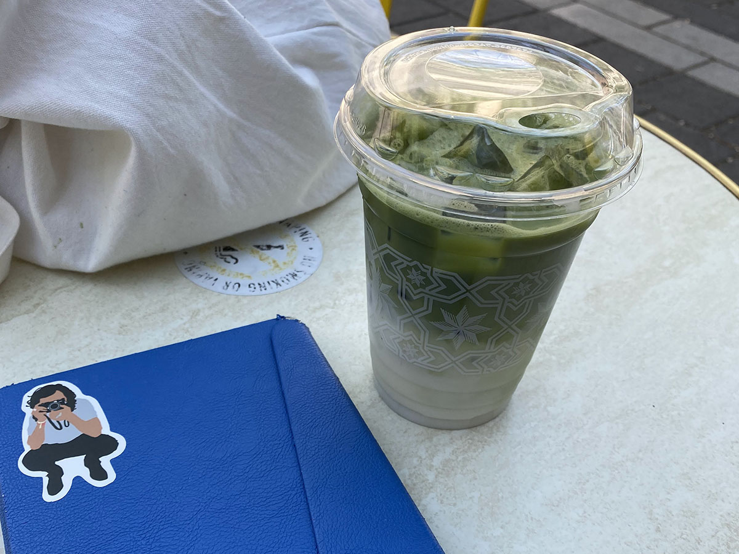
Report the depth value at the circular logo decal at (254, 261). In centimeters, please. It's 44.7 cm away.
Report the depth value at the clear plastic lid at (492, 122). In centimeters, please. It's 30.3 cm away.
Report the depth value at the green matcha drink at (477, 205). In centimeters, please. It's 29.7 cm away.
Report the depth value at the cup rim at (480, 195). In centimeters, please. It's 29.5 cm away.
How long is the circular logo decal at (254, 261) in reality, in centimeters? Somewhere around 6.6 cm.
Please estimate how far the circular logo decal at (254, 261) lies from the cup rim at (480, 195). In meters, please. Best guess: 0.176 m.
